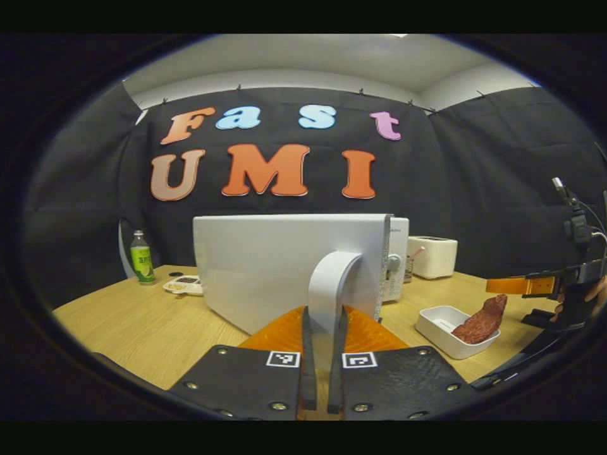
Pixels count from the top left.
What is the depth value of the door handle at (328, 279)?
A: 83mm B: 124mm
Answer:
B
Say which is more distant from the camera: pixel (363, 366) or pixel (269, 155).
A: pixel (363, 366) B: pixel (269, 155)
Answer:
B
Can you estimate how far the door handle at (328, 279) is from pixel (298, 218)?
A: 65mm B: 35mm
Answer:
A
Compute the depth of pixel (434, 218) in camera coordinates.
A: 4229mm B: 1944mm C: 893mm
Answer:
C
What's the 3D distance pixel (216, 349) to pixel (269, 155)?
A: 566mm B: 925mm
Answer:
B
Distance between pixel (363, 366) and pixel (423, 219) please
A: 5771mm B: 3239mm C: 1818mm D: 1020mm
Answer:
D
What's the depth of pixel (423, 219) in this frame?
A: 428mm B: 891mm
Answer:
B
Distance from camera to pixel (298, 218): does it exceed 80mm?
A: Yes B: No
Answer:
A
